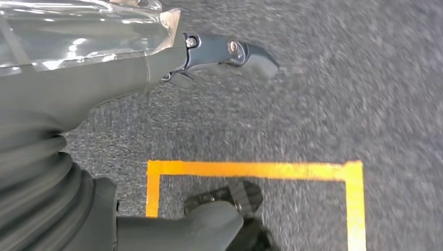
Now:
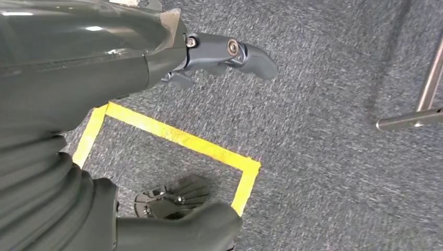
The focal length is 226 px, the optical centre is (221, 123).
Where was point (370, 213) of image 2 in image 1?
out of view
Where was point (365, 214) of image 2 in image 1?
out of view
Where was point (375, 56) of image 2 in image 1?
out of view
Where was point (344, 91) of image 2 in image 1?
out of view
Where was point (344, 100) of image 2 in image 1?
out of view
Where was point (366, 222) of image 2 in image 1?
out of view
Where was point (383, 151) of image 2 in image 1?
out of view
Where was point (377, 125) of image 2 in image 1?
out of view
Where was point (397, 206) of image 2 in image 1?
out of view
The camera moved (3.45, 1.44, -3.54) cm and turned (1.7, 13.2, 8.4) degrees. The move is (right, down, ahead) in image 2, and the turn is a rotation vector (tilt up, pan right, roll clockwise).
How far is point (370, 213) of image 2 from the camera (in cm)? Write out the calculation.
In image 1: out of view, so can't triangulate
Depth ≈ 55.1 cm
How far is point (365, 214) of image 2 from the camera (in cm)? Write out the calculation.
In image 1: out of view, so can't triangulate
Depth ≈ 54.9 cm
